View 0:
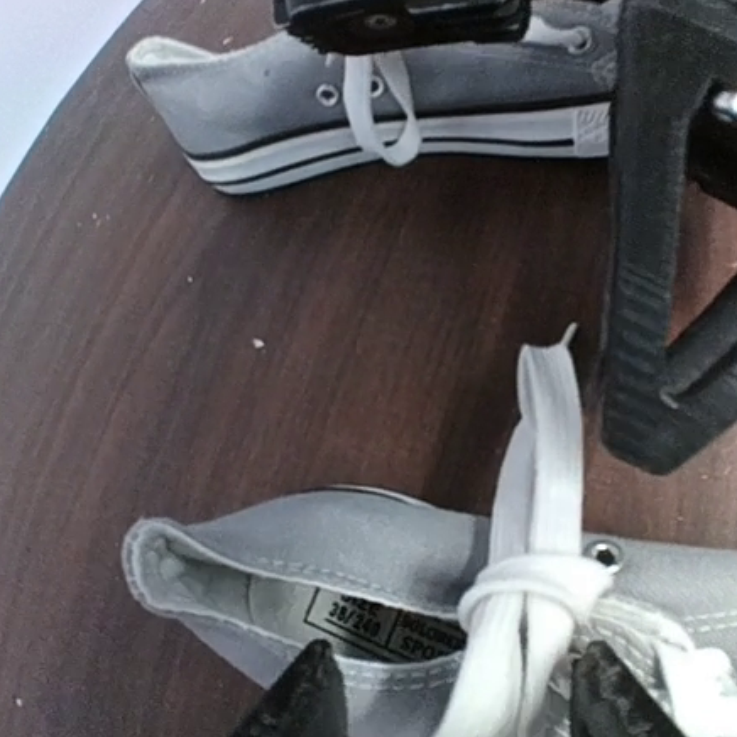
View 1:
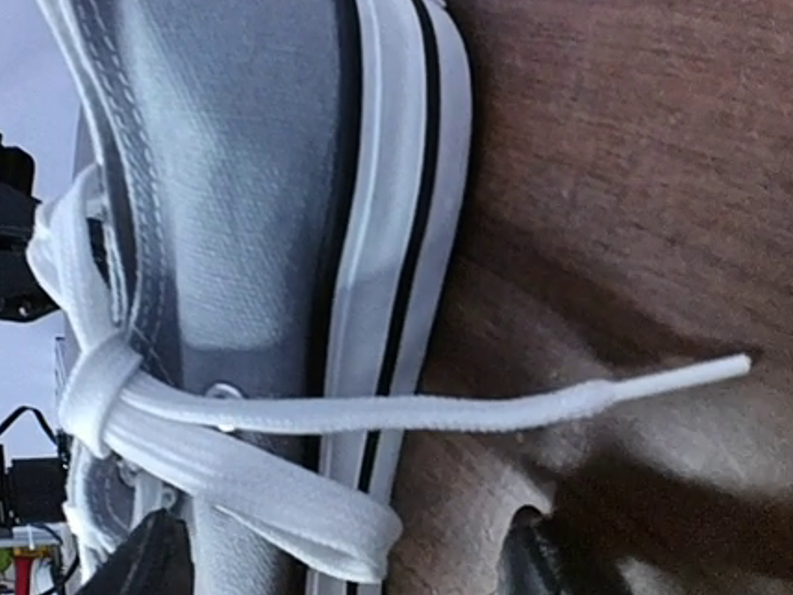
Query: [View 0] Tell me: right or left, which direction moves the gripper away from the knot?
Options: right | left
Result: left
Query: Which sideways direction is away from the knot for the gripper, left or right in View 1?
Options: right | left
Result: right
